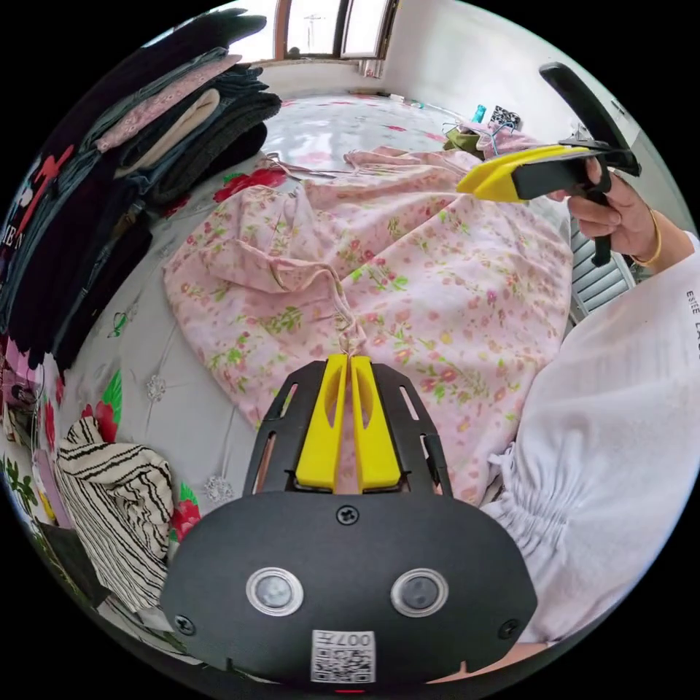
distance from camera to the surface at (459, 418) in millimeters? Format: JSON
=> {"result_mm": 188}
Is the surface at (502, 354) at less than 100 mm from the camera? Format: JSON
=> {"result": false}
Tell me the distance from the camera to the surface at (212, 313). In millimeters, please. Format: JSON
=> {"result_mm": 210}
